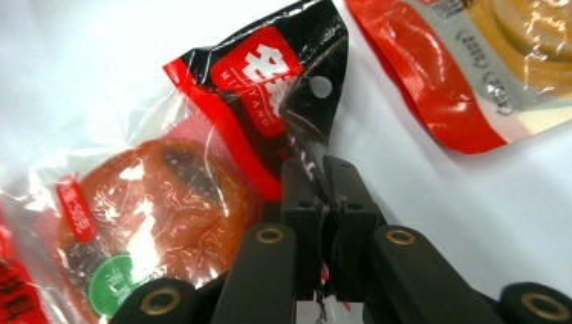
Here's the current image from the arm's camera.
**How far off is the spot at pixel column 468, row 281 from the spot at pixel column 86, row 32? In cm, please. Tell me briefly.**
19.9 cm

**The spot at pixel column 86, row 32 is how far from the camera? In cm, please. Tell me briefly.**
Maybe 16.7 cm.

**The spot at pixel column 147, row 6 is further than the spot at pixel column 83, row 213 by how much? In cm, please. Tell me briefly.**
My estimate is 7.0 cm.

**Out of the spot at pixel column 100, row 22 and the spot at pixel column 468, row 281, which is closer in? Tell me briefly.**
I'd say the spot at pixel column 468, row 281.

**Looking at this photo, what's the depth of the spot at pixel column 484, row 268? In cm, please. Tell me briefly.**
The spot at pixel column 484, row 268 sits about 10.5 cm away.

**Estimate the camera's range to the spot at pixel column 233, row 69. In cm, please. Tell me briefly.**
Around 11.8 cm.

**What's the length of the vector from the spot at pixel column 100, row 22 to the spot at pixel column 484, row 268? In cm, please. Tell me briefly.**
About 20.0 cm apart.

